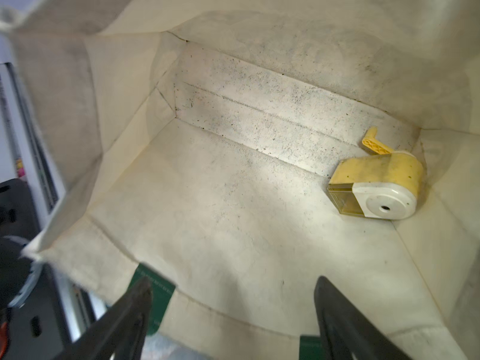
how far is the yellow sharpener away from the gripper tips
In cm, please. 19.5 centimetres
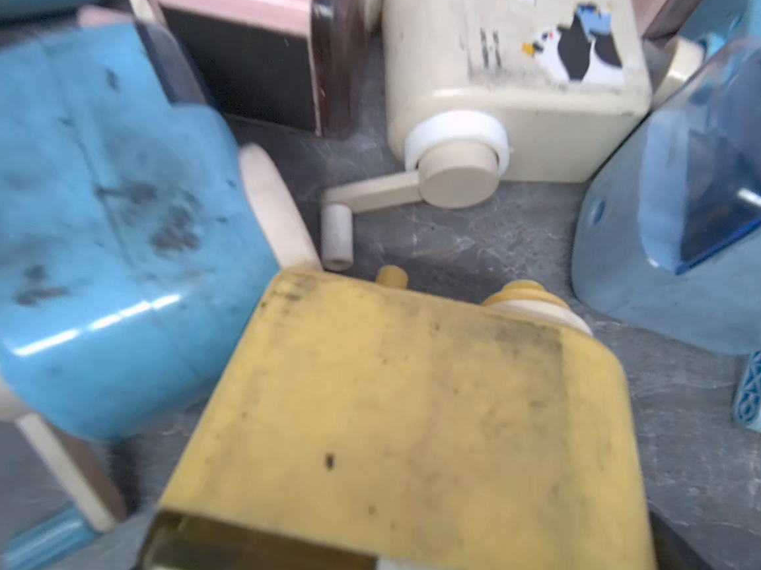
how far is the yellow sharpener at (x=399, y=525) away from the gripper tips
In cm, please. 3.6 centimetres
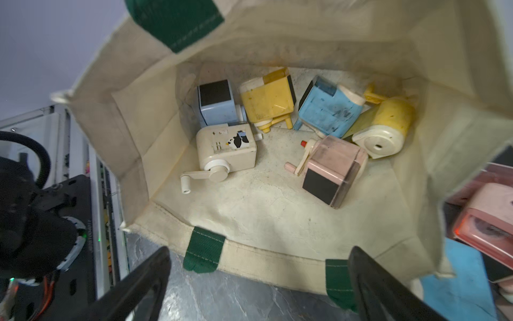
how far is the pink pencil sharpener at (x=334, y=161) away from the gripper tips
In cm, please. 16.7 centimetres
